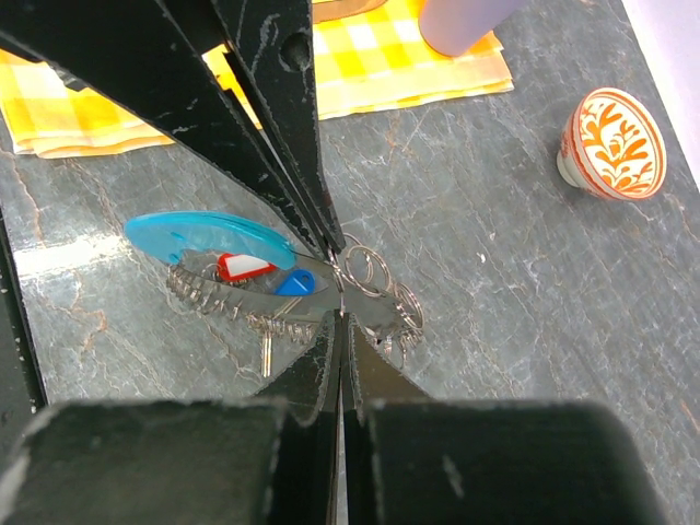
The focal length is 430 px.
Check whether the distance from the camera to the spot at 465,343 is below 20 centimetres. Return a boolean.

False

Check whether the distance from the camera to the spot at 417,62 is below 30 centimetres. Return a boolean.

False

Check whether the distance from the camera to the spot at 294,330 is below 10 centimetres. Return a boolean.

False

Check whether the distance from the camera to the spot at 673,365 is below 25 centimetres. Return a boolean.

False

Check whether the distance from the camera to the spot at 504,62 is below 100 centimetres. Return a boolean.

True

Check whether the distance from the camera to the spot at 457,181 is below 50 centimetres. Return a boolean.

True

